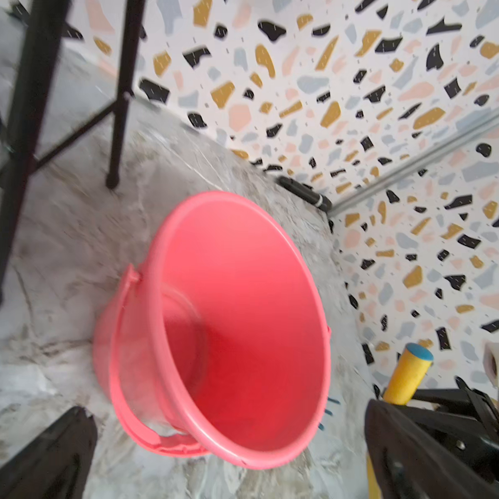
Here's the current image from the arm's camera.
how far ahead along the gripper direction is the orange handle
7.1 centimeters

Quick one: in the hand's frame, is the orange handle up or down from the tool line, and how far?
down by 11.1 centimeters

How far are the tips of the gripper jaws from the pink bucket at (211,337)?
30.0 centimeters

